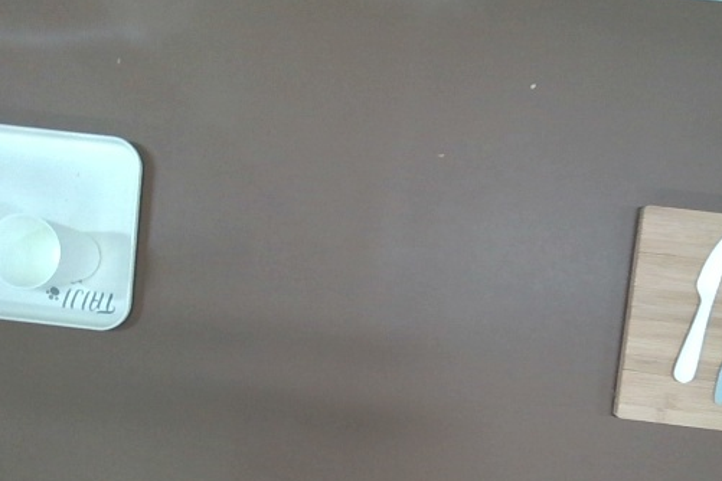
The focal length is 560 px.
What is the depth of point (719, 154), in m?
0.616
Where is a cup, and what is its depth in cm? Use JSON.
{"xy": [32, 252], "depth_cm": 58.9}
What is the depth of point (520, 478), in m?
0.643
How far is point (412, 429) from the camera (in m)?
0.643
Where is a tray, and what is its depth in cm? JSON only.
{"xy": [71, 179], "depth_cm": 63.4}
